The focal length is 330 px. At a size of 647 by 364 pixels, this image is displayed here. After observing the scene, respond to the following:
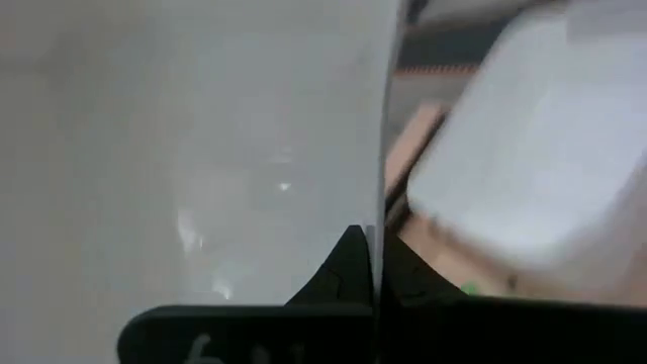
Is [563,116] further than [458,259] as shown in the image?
No

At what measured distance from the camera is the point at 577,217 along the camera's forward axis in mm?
231

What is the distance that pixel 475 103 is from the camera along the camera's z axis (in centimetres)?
29.5

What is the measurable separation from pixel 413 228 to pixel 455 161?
0.35m

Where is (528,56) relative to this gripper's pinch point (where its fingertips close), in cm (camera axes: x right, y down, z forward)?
(16.8, -13.0, 17.4)

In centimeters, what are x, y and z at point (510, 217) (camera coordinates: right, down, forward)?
(14.6, 2.7, 25.5)

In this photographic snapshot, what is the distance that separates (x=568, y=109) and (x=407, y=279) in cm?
27.2

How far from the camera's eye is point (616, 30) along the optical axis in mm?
245

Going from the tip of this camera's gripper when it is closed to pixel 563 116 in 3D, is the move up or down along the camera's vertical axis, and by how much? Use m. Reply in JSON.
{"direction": "up", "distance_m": 0.072}

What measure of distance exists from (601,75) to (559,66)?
0.03 meters

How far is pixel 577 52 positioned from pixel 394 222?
43.1cm

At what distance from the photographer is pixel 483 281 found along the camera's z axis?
1.527 feet

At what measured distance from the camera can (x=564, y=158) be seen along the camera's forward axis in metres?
0.25

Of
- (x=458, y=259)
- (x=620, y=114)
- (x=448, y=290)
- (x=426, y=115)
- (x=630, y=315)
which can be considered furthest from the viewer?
(x=426, y=115)

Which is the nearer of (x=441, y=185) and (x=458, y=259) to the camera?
(x=441, y=185)

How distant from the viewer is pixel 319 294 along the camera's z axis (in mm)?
62

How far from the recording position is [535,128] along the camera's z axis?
268mm

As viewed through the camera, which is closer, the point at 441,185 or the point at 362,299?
the point at 362,299

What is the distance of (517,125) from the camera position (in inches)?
10.86

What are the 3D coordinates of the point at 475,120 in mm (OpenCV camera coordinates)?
(135, -56, 291)

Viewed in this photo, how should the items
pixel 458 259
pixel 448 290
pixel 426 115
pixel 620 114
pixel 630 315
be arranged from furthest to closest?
pixel 426 115 > pixel 458 259 > pixel 620 114 > pixel 448 290 > pixel 630 315

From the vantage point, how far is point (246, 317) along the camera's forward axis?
3.5cm

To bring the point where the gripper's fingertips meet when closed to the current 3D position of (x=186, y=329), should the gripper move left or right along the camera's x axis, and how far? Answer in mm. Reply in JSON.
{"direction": "left", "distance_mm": 25}

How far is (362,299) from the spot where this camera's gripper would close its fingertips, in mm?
47

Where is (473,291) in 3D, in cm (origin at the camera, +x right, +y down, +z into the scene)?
(21.4, 15.5, 46.6)

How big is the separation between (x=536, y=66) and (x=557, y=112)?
4.7cm
